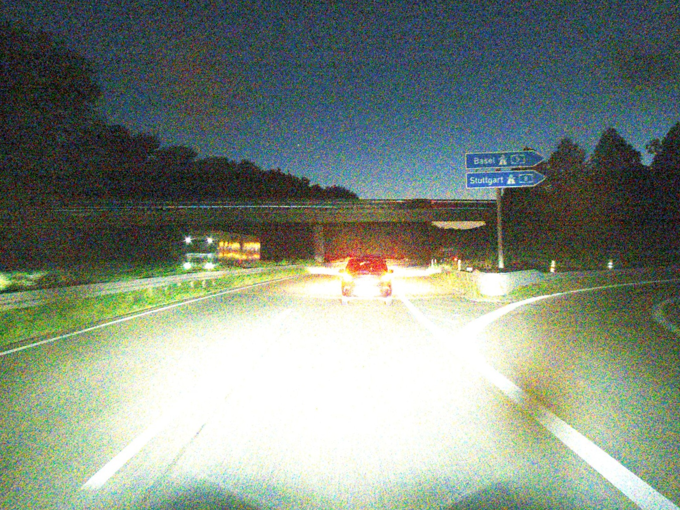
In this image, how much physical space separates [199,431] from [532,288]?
2512cm

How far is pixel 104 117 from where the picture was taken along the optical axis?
5522 centimetres

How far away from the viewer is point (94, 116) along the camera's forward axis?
5299 centimetres

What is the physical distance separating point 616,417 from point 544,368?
3.02 meters

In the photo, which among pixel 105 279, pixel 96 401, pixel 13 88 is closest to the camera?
pixel 96 401

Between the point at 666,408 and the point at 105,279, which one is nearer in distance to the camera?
the point at 666,408

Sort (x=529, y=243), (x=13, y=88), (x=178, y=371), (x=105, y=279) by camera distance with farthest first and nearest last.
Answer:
(x=529, y=243)
(x=13, y=88)
(x=105, y=279)
(x=178, y=371)

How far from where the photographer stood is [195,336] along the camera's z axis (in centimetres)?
1332

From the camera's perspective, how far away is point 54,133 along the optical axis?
50658mm

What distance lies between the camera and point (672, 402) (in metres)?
7.70

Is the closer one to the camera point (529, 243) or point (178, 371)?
point (178, 371)

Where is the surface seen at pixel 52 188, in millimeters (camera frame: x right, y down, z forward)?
(-19844, -4388, 49537)

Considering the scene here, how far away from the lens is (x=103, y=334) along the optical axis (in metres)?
13.4

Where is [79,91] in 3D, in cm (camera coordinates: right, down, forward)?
(-2101, -1254, 5766)

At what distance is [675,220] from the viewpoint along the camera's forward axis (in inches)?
2137

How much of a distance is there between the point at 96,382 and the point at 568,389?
5.56m

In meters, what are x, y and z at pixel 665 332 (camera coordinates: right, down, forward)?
(7.09, 1.61, 15.43)

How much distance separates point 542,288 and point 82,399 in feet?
83.3

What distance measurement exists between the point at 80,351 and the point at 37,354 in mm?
624

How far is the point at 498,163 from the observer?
1320 inches

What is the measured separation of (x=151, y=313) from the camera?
18.2 metres

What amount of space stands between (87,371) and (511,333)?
8721 millimetres

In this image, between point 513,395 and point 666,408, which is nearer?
point 666,408
